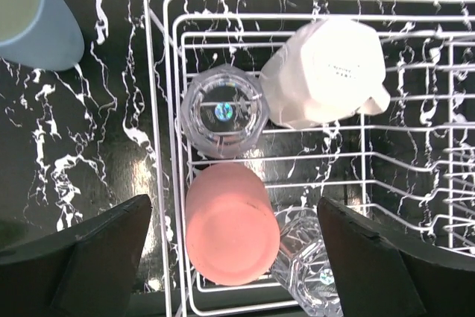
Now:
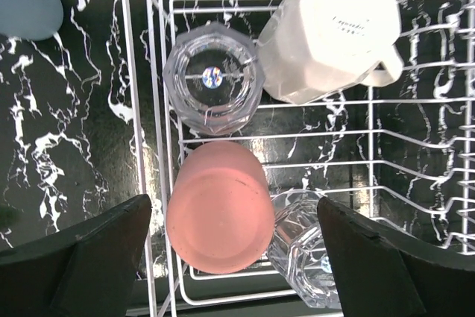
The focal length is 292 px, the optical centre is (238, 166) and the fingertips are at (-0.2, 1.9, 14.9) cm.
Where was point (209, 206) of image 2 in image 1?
[222, 225]
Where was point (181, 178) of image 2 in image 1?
[194, 198]
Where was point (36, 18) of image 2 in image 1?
[60, 51]
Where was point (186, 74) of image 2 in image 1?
[201, 108]
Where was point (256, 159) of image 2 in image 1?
[259, 179]
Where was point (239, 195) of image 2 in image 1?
[249, 216]
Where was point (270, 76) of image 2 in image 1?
[272, 105]
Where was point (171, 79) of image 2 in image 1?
[187, 112]
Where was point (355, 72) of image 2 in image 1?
[348, 108]
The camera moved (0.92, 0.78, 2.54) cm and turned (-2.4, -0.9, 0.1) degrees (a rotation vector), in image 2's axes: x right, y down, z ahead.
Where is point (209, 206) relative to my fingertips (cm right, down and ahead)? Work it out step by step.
In image 1: (222, 225)
Lens distortion: small
Corrected for the turn = (222, 225) rotated by (2.4, 0.9, -0.1) degrees = (227, 212)
Shift in x = 227 - 209 = 18 px
Pixels from centre = 227 - 238 = -11 px
Depth = (focal length · move right - pixels from centre · move ahead) / shift = (292 · 0.92 - (-11) · 2.54) / 18 = (268.64 - (-27.94)) / 18 = 296.58 / 18 = 16.5 cm
Right of the camera = (x - centre x) · depth / focal length = (209 - 238) · 16.5 / 292 = -1.6 cm
Down from the camera = (y - centre y) · depth / focal length = (206 - 166) · 16.5 / 292 = 2.3 cm
Offset = (right, down, depth) - fingertips = (-1.6, 2.3, 16.5) - (-0.2, 1.9, 14.9) = (-1.4, 0.4, 1.6) cm
Between the fingers? maybe
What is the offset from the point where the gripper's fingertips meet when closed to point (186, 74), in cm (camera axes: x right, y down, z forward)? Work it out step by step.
In image 1: (201, 108)
Lens distortion: small
Corrected for the turn = (201, 108) rotated by (2.4, 0.9, -0.1) degrees = (205, 95)
Shift in y = 95 - 74 = 21 px
Pixels from centre = 95 - 166 = -71 px
Depth = (focal length · move down - pixels from centre · move ahead) / shift = (292 · 0.78 - (-71) · 2.54) / 21 = (227.76 - (-180.34)) / 21 = 408.1 / 21 = 19.4 cm
Right of the camera = (x - centre x) · depth / focal length = (186 - 238) · 19.4 / 292 = -3.5 cm
Down from the camera = (y - centre y) · depth / focal length = (74 - 166) · 19.4 / 292 = -6.1 cm
Offset = (right, down, depth) - fingertips = (-3.5, -6.1, 19.4) - (-0.2, 1.9, 14.9) = (-3.3, -8.0, 4.5) cm
Between the fingers? no
